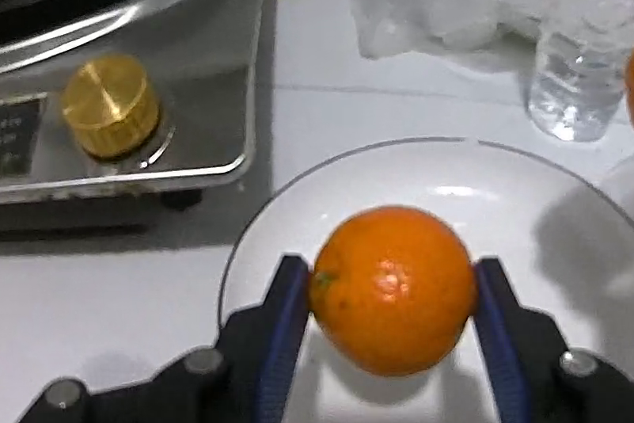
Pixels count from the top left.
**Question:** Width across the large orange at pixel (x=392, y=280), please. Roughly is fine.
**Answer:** Roughly 38 millimetres

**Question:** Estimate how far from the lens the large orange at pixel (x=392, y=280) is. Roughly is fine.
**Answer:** Roughly 103 millimetres

